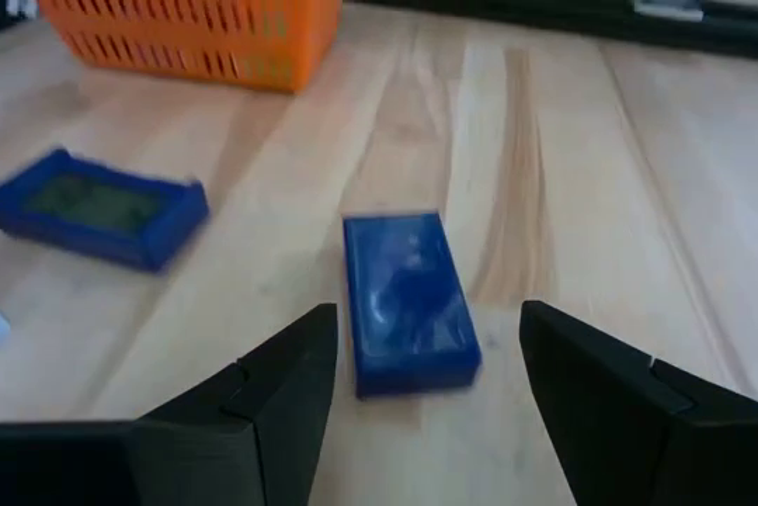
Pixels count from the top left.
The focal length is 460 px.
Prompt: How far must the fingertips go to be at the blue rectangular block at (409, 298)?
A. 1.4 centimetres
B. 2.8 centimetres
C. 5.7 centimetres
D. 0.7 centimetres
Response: B

